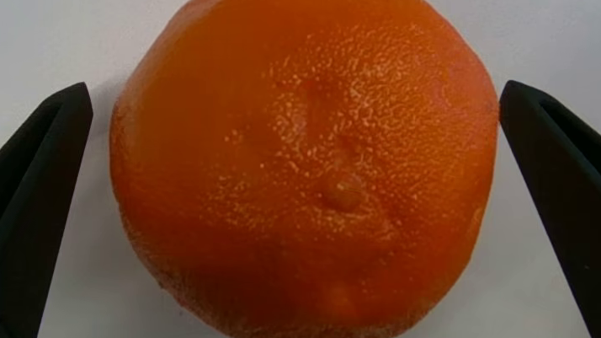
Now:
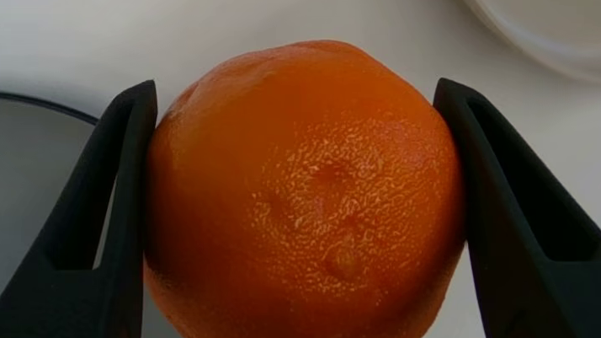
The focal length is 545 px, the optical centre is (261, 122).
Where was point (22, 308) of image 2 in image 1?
on the gripper
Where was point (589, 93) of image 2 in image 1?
out of view
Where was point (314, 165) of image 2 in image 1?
moved
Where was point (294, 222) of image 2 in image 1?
moved
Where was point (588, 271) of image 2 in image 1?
on the gripper
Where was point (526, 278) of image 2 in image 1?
on the gripper
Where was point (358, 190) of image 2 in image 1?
moved
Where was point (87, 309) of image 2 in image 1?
on the gripper
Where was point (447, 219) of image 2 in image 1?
on the gripper
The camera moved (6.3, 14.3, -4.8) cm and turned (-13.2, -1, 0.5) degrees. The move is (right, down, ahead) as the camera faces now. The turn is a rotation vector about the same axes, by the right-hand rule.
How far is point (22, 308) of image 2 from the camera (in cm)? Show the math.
In image 1: it moves with the camera, so can't triangulate
Estimated depth ≈ 7.2 cm
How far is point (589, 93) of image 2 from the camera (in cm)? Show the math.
In image 1: out of view, so can't triangulate
Estimated depth ≈ 26.9 cm
